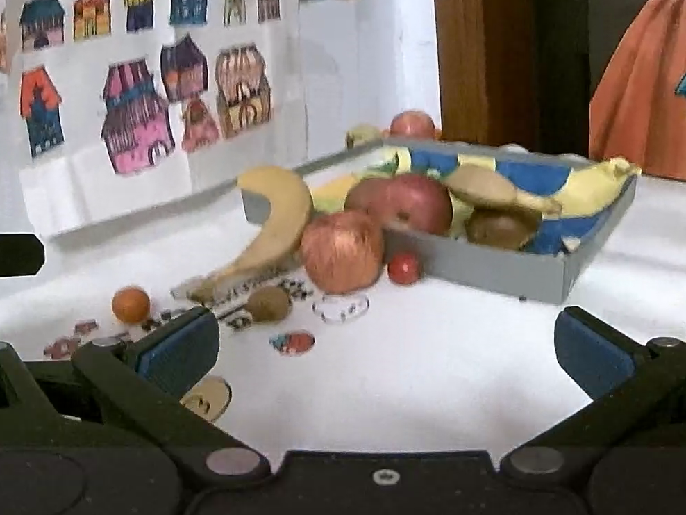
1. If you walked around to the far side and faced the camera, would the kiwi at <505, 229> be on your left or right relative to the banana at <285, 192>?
left
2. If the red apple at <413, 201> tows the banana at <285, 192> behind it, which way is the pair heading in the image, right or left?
right
